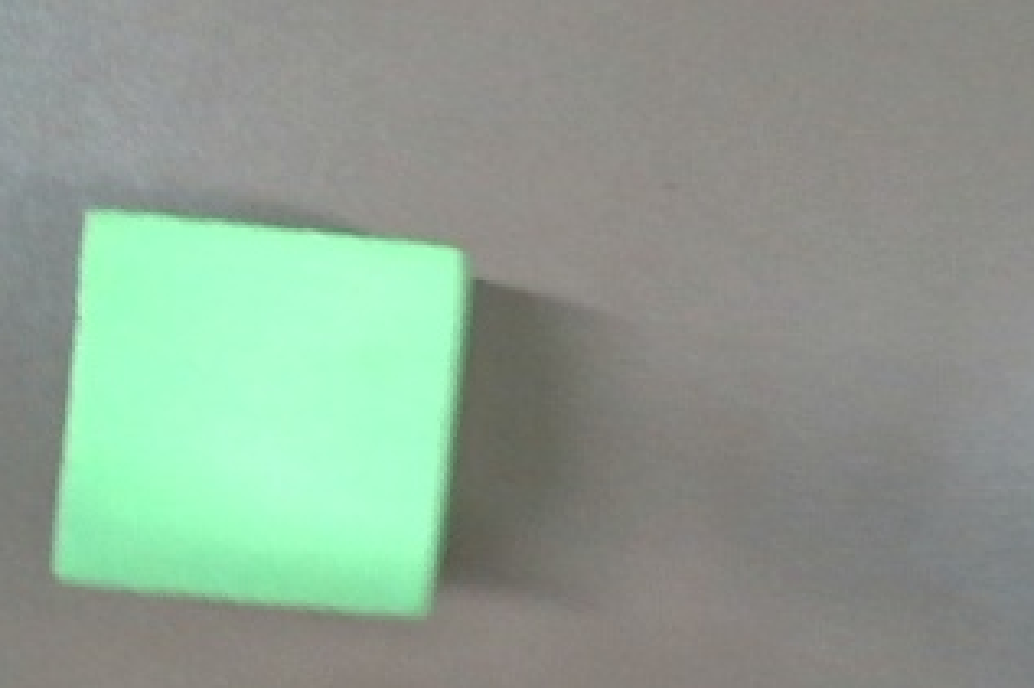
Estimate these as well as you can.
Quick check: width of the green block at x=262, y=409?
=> 61 mm
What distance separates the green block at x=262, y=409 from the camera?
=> 198 mm
